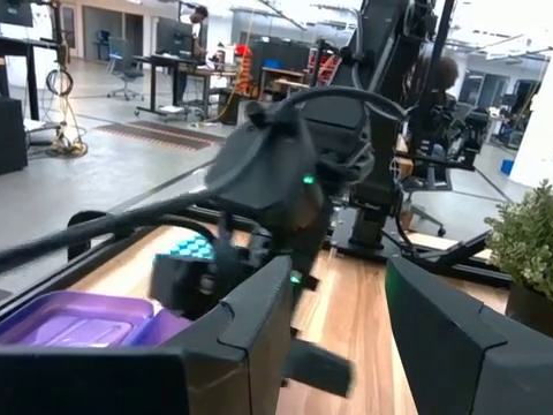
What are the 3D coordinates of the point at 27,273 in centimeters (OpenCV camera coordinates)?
(-124.2, 33.2, 197.4)

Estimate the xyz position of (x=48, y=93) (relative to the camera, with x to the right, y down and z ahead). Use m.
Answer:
(-2.345, -1.177, 4.082)

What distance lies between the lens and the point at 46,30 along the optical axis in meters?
3.860

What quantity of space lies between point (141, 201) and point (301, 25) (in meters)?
3.355

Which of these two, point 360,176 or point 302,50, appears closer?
point 360,176

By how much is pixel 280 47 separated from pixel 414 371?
5.427 metres

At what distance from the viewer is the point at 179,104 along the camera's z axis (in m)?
5.769

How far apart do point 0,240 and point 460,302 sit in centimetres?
268.2

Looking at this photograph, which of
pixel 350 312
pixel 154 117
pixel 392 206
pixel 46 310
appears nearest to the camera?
pixel 46 310

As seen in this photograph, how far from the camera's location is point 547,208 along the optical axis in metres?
0.432

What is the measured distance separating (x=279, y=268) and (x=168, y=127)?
563.8 cm

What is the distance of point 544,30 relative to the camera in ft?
13.675

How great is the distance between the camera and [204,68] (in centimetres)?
529.0

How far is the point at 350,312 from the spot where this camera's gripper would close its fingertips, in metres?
0.427

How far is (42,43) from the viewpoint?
3.730 m

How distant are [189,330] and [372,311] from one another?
492 millimetres

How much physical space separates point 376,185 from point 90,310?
0.441 metres

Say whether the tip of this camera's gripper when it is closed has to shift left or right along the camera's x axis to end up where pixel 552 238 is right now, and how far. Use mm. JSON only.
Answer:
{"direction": "right", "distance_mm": 312}

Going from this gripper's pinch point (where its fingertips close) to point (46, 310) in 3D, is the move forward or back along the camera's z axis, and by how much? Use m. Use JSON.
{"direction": "forward", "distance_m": 0.332}

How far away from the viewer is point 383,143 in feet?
1.796

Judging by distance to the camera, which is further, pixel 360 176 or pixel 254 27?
pixel 254 27

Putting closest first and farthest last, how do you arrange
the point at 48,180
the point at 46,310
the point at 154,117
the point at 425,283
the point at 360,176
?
the point at 425,283 → the point at 360,176 → the point at 46,310 → the point at 48,180 → the point at 154,117

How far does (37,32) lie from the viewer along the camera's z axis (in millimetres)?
3806

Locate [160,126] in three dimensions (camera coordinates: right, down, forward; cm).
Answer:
(-160.9, -114.1, 541.4)

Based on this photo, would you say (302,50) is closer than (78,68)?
Yes

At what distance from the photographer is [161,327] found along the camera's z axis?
426mm

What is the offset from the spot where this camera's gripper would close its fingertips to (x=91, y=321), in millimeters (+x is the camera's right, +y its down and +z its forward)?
(-227, 108, 328)
